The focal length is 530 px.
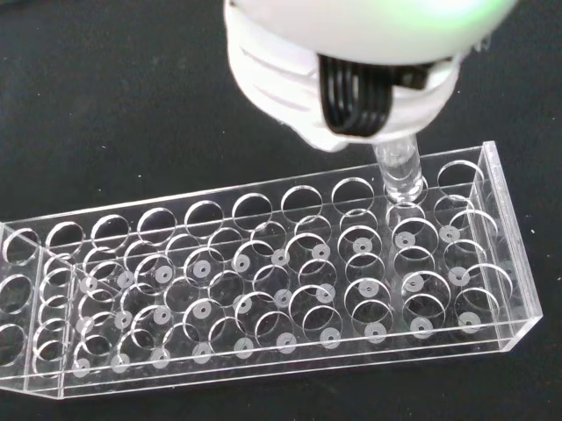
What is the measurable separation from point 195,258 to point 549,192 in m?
0.202

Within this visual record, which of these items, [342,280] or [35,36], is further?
[35,36]

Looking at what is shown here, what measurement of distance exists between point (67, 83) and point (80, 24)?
5.5 cm

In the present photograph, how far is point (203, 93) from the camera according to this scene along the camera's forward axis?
36.8 cm

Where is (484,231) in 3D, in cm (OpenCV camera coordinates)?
(9.6, 1.0, 25.9)

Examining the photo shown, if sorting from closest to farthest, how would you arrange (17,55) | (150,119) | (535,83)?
(535,83), (150,119), (17,55)

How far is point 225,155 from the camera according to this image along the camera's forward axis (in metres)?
0.344

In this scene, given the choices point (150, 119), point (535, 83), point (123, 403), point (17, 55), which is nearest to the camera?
point (123, 403)

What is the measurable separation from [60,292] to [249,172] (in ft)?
0.440

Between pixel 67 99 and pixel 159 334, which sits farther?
pixel 67 99

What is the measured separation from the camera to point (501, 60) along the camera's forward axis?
1.094 ft

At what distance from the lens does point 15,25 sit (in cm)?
43.0

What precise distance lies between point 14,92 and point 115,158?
11.0 centimetres

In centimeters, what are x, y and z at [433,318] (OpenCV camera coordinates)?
(7.7, 5.6, 27.8)

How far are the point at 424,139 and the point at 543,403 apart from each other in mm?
154

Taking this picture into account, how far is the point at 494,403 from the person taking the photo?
0.260 meters

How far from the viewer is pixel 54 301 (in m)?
0.317

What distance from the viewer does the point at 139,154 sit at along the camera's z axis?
35.7cm

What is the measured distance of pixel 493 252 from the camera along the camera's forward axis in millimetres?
247

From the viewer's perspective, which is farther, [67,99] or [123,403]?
[67,99]

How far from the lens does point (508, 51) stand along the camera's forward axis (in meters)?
0.335

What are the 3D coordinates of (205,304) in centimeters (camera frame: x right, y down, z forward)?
(-4.5, 5.3, 30.5)
